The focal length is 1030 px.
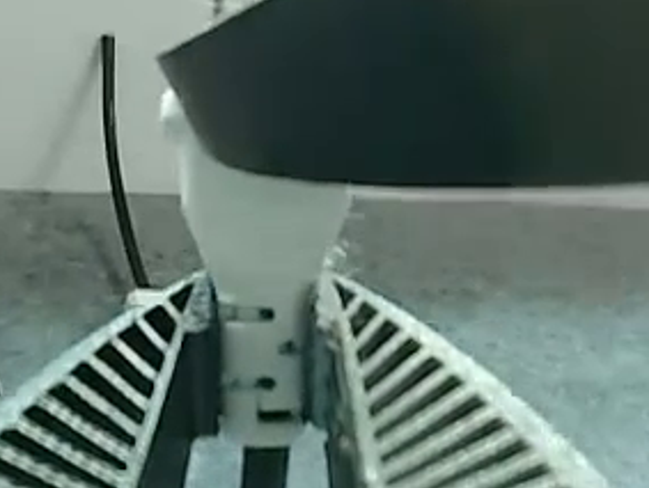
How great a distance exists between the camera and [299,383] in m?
0.13

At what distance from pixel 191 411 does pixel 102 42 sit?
34.8cm

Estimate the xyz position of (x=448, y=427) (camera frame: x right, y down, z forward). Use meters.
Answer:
(0.012, 0.017, 0.100)

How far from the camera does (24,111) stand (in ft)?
1.45

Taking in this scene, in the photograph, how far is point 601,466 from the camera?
44.3 cm

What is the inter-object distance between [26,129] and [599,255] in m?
0.37

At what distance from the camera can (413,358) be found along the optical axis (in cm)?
10.9

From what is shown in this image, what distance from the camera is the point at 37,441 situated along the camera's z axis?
97mm

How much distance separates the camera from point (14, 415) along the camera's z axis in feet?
0.33

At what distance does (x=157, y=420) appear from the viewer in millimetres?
105

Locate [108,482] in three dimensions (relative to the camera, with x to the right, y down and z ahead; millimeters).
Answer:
(-19, 21, 95)

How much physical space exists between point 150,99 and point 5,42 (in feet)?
0.24

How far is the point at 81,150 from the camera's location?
0.47 metres

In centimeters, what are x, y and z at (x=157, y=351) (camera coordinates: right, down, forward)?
(-1.8, 1.2, 11.5)

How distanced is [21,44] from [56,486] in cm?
36.4

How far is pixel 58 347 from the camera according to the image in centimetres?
40.6
